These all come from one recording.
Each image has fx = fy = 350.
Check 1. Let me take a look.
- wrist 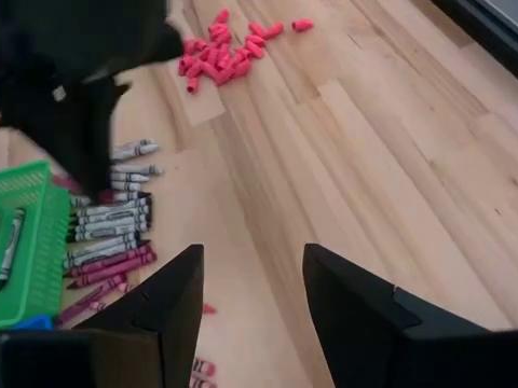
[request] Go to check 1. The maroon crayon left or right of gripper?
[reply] Left.
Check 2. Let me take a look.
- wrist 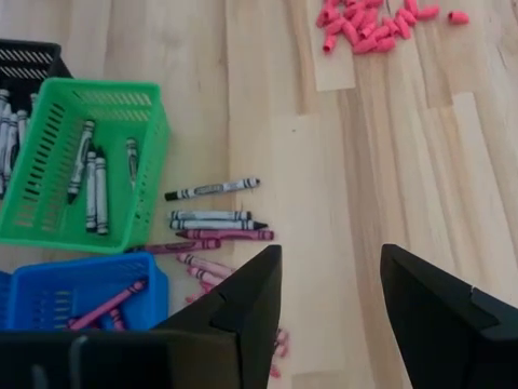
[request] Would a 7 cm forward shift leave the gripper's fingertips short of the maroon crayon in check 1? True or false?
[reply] True.
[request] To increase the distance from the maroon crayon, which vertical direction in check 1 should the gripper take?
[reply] Up.
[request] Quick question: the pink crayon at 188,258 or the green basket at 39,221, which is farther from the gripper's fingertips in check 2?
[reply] The green basket.
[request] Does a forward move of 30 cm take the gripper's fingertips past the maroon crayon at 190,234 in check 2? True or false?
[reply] True.
